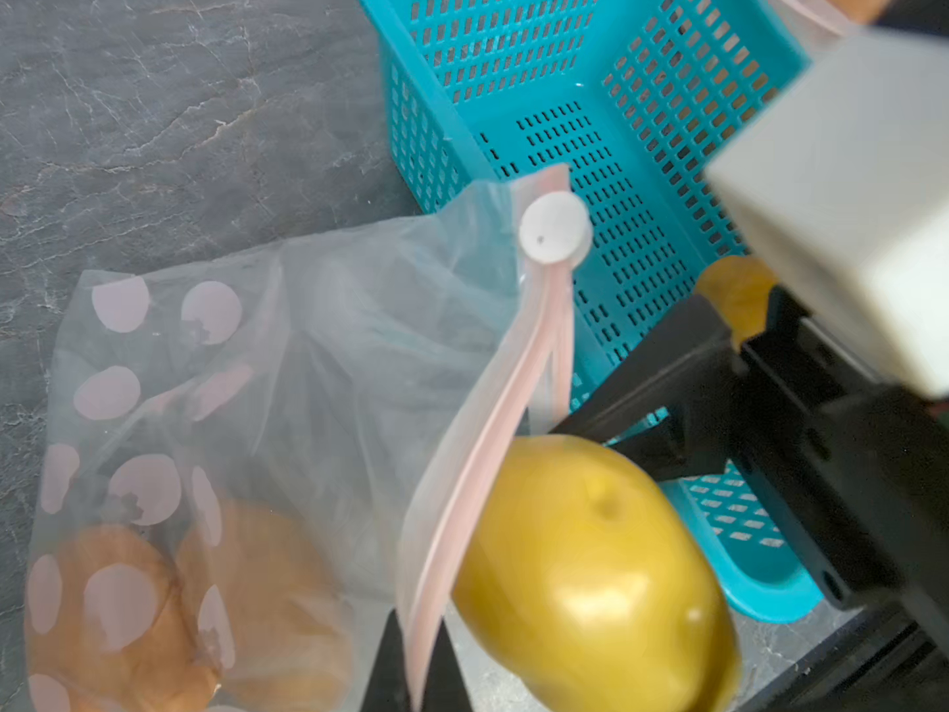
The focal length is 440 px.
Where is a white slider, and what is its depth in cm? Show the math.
Pixel: (552, 229)
Edges: (549, 265), (562, 191)
Apparent size = sqrt((562 - 549)**2 + (265 - 191)**2) = 75 px
Actual size ~ 1.8 cm
Distance = focal length * actual size / apparent size = 440 * 1.8 / 75 = 10.6 cm
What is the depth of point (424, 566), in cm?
7.6
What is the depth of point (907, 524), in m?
0.086
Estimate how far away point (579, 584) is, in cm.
8.8
